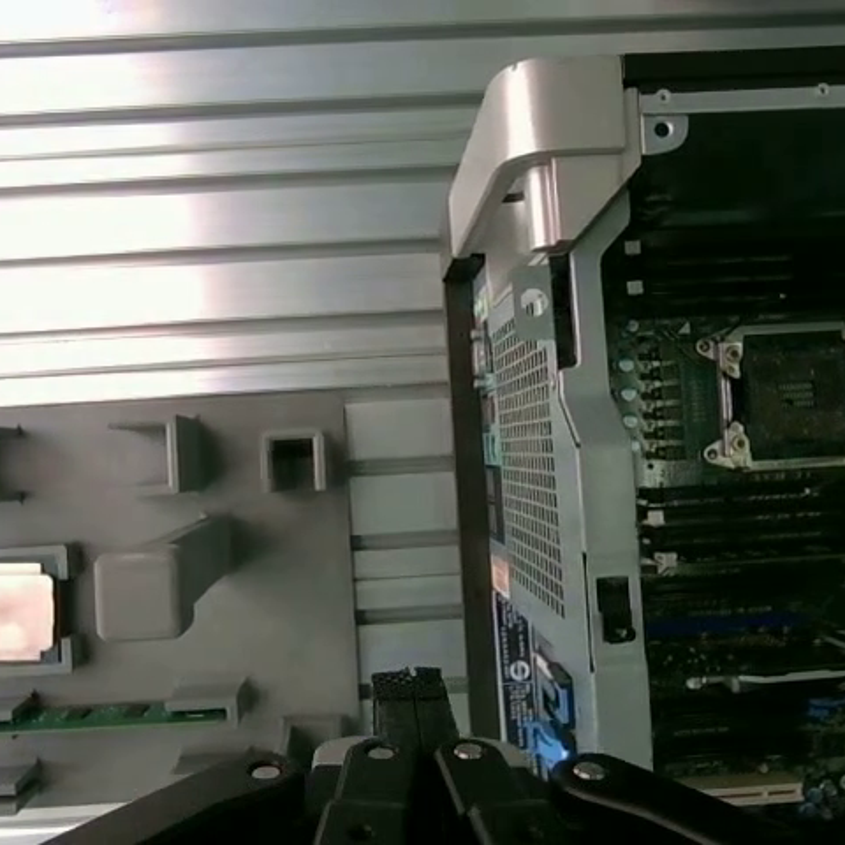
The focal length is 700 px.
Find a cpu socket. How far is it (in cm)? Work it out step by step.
Pixel: (800, 391)
Endpoints: (788, 327), (797, 467)
Apparent size = √((797 − 788)² + (467 − 327)²) = 140 px
Physical size ≈ 7.3 cm
Distance = focal length × physical size ÷ apparent size = 700 × 7.3 ÷ 140 = 36.5 cm
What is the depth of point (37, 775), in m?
0.361
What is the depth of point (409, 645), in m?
0.374
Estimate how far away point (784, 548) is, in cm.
35.8
